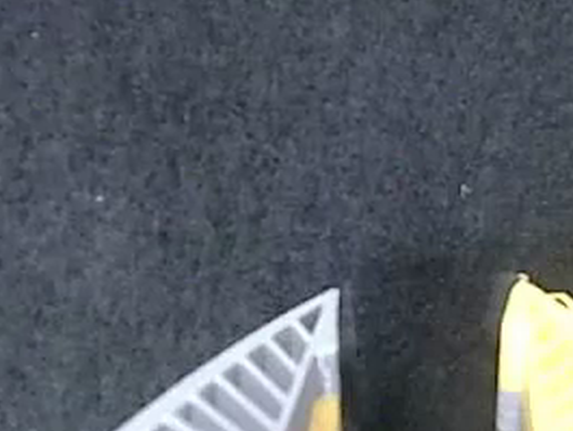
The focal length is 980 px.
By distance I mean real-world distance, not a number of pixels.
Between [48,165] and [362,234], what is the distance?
0.147ft

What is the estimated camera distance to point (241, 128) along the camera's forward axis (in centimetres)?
14.2

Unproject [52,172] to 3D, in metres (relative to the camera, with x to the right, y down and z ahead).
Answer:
(-0.032, -0.006, 0.142)

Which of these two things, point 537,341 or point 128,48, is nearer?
point 537,341

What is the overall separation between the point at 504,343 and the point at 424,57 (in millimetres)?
43

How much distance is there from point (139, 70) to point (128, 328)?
0.119 ft

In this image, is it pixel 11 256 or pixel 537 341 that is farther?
pixel 11 256

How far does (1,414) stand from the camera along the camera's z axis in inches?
5.64

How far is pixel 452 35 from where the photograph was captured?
0.142m

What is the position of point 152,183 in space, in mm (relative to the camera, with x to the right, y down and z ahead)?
(-19, -5, 142)

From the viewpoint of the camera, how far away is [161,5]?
14.1 centimetres

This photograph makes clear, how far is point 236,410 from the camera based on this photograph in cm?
10.8

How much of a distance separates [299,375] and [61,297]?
0.045 m

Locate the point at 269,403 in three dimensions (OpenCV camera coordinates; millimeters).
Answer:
(-2, 21, 110)

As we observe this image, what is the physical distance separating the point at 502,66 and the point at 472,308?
3.6 cm

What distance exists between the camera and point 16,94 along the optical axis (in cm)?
14.2

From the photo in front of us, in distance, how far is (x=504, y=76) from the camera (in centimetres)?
14.2

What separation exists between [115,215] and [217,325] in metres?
0.021

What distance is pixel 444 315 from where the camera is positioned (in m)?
0.143

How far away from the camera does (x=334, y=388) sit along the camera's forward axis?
0.118m
